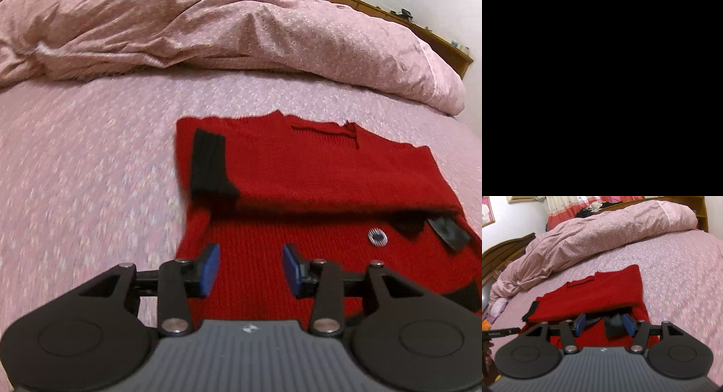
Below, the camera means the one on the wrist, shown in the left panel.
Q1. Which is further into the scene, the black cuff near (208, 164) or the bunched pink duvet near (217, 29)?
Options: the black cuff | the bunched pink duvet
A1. the bunched pink duvet

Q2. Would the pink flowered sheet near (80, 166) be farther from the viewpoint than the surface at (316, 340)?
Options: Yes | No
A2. Yes

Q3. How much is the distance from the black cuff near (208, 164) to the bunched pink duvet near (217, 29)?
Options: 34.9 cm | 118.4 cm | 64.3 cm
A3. 34.9 cm

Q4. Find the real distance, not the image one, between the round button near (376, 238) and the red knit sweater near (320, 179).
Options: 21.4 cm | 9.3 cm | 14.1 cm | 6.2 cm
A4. 9.3 cm

